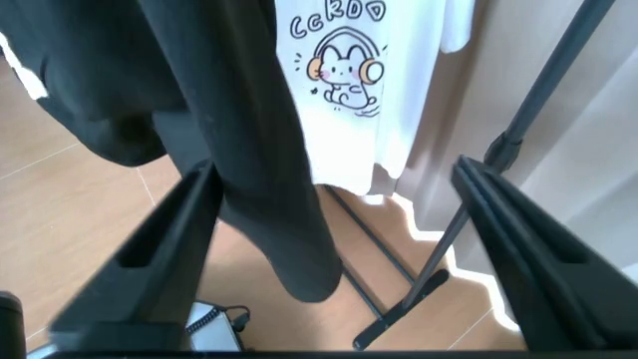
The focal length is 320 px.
| line length point (x=174, y=230) to point (x=31, y=132) (m) | 2.03 |
| line length point (x=132, y=202) to point (x=60, y=211) (m) | 0.29 |
| line length point (x=402, y=209) to point (x=444, y=138) (m) | 0.53 |
